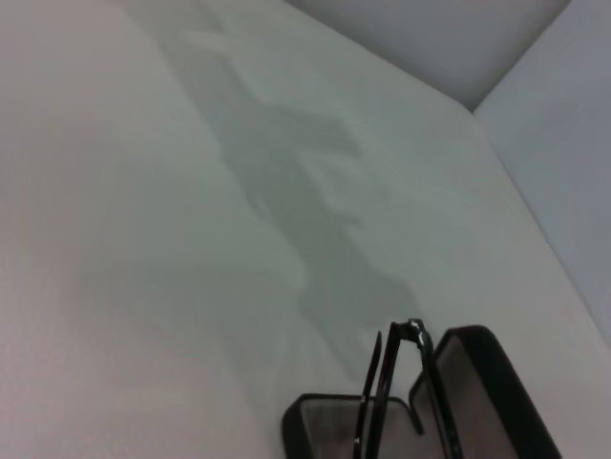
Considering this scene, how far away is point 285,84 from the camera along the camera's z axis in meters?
0.435

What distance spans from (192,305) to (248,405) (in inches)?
1.93

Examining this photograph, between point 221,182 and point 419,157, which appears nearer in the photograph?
point 221,182

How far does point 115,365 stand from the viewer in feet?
0.707

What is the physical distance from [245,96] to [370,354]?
195 millimetres

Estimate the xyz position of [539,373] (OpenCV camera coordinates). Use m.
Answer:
(0.143, 0.089, 0.367)

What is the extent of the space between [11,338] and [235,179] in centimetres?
15.0

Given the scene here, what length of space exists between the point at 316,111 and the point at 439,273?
0.152 meters

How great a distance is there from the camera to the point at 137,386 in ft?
0.707

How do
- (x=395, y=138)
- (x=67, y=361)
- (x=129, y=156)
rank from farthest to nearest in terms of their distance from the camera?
1. (x=395, y=138)
2. (x=129, y=156)
3. (x=67, y=361)

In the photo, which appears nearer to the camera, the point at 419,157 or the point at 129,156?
the point at 129,156

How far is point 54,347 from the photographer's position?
8.17 inches

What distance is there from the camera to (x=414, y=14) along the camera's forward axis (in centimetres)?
61.8

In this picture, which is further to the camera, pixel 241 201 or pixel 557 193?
pixel 557 193

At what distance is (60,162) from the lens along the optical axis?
0.259m

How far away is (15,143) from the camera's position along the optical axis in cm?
25.0

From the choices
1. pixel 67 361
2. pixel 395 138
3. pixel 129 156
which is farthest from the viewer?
pixel 395 138

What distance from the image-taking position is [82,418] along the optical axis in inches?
7.79

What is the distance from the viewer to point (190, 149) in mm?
316

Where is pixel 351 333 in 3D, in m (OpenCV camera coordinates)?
(0.020, 0.052, 0.296)

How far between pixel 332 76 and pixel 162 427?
0.362m

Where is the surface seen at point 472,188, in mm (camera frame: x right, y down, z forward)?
(139, -37, 505)

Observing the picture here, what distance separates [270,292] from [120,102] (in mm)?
130
